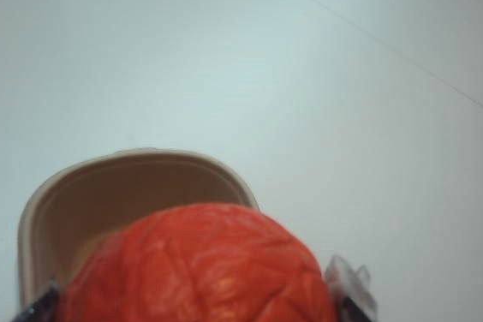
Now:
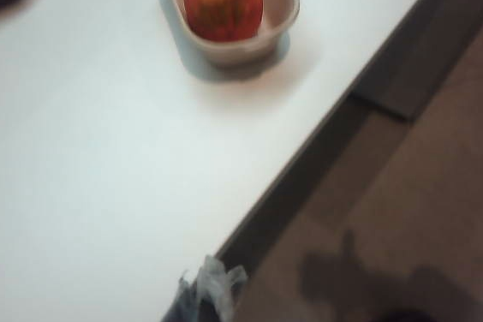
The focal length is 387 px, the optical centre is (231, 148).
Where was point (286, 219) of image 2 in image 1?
out of view
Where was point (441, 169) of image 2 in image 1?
out of view
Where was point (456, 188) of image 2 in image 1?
out of view
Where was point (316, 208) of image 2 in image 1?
out of view
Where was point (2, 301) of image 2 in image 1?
out of view
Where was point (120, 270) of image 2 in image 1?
out of view
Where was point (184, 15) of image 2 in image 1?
out of view
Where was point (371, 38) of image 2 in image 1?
out of view
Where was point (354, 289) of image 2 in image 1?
out of view
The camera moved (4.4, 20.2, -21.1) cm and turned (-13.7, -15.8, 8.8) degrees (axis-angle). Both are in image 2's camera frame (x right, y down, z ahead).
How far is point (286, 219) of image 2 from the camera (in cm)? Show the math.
Same point in image 1: out of view, so can't triangulate
Estimated depth: about 110.2 cm
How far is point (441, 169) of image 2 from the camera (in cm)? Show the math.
Same point in image 1: out of view, so can't triangulate
Estimated depth: about 116.0 cm
